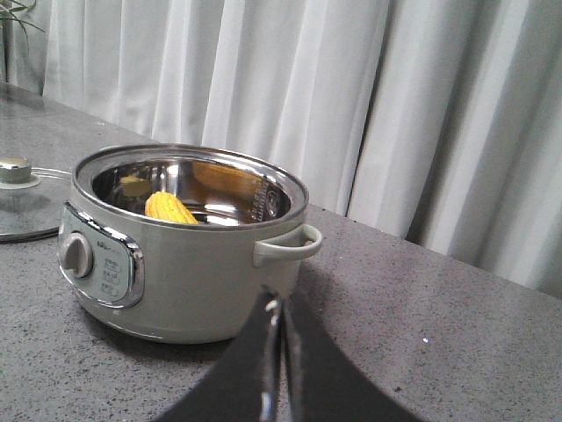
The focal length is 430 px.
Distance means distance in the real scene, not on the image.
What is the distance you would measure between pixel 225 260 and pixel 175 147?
9.40 inches

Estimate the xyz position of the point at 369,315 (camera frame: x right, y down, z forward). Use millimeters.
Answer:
(101, 135, 514)

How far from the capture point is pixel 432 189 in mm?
746

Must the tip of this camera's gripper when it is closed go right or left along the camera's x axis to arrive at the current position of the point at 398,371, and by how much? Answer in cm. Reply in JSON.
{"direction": "right", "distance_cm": 11.3}

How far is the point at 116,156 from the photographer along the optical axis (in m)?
0.48

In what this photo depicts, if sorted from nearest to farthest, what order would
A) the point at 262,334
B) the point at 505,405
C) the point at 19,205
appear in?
the point at 262,334 < the point at 505,405 < the point at 19,205

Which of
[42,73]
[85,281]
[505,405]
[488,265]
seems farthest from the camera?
[42,73]

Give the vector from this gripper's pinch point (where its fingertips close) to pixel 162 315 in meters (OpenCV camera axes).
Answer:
(-0.106, 0.065, 0.252)

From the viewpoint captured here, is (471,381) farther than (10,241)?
No

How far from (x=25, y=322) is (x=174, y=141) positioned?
67.0 cm

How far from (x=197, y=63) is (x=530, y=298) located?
2.475 ft

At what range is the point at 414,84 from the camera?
2.232 ft

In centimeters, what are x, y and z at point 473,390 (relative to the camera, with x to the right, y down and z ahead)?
(18.5, 18.5, 42.4)

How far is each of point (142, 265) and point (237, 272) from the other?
7.9 cm

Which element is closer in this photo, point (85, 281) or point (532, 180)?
point (85, 281)

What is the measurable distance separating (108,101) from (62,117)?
0.387ft

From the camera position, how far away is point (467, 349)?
485 mm

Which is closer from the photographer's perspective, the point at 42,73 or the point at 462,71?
the point at 462,71

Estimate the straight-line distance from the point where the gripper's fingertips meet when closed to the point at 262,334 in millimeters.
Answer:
28

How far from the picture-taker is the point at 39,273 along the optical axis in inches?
18.80

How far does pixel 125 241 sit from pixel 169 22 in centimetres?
72.8

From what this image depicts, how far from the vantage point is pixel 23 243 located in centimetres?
52.8

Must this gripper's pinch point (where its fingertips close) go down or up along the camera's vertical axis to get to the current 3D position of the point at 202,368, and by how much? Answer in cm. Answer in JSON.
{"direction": "down", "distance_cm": 11.8}

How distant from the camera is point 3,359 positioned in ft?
1.18

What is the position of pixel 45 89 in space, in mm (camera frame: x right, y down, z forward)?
(-694, -326, 1257)

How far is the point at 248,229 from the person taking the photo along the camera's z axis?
1.195 ft

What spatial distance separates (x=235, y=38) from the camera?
0.83m
